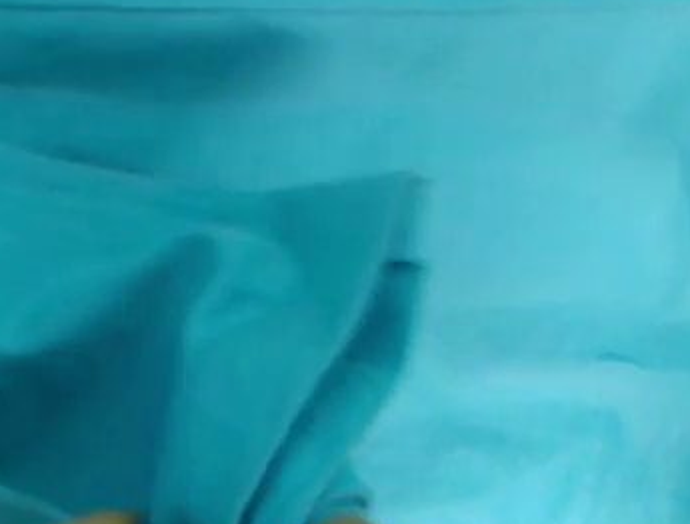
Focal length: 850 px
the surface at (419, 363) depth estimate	175 millimetres
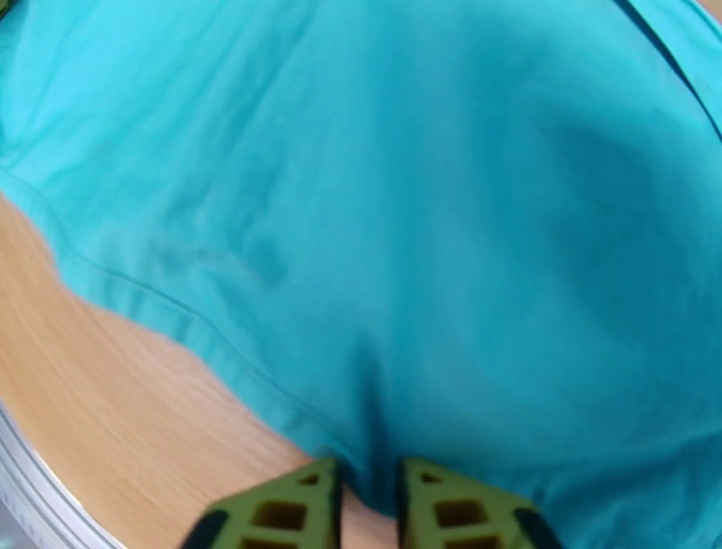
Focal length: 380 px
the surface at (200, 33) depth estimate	95 millimetres
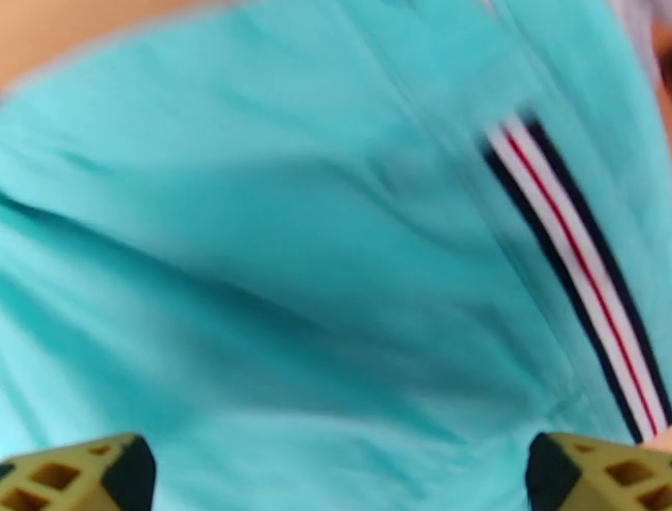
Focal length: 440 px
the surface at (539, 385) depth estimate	140 millimetres
